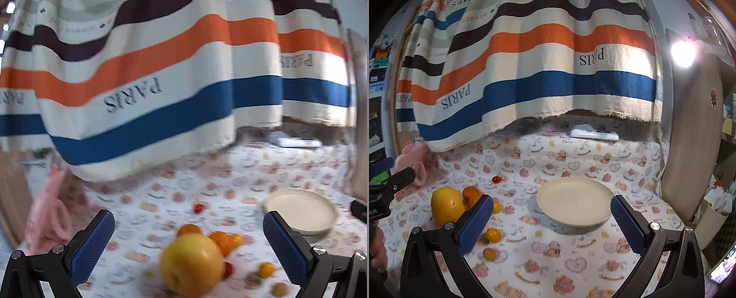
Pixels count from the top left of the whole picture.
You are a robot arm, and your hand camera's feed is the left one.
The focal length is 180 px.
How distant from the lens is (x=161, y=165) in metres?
0.399

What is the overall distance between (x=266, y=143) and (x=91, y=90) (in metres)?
0.459

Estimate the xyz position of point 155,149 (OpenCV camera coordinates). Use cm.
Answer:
(-5.6, 0.1, 34.8)

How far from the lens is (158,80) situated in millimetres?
336

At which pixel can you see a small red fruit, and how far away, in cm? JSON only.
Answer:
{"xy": [227, 269], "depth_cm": 21.1}

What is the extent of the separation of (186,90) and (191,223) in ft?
0.917

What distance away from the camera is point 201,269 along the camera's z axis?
0.538 feet

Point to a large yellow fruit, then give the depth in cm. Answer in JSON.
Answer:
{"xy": [192, 266], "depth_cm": 16.5}

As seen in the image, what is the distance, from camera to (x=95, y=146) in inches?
13.33

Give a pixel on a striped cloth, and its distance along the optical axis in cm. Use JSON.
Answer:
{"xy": [160, 69], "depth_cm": 33.2}

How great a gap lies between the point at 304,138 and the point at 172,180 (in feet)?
1.236

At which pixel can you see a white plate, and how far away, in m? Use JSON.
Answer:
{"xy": [302, 212], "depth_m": 0.336}

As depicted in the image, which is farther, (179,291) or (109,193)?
(109,193)

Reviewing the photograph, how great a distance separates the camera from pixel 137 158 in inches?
13.70

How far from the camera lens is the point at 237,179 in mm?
413

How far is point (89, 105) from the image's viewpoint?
1.062 feet

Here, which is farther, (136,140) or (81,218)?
(81,218)

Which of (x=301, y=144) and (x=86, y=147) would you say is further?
(x=301, y=144)

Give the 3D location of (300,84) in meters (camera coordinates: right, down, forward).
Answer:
(0.309, -0.179, 0.375)

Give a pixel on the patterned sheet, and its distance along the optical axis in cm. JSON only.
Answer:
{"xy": [160, 192], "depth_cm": 41.9}

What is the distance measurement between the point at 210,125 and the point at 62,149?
0.302 meters

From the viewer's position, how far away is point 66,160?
0.314 meters
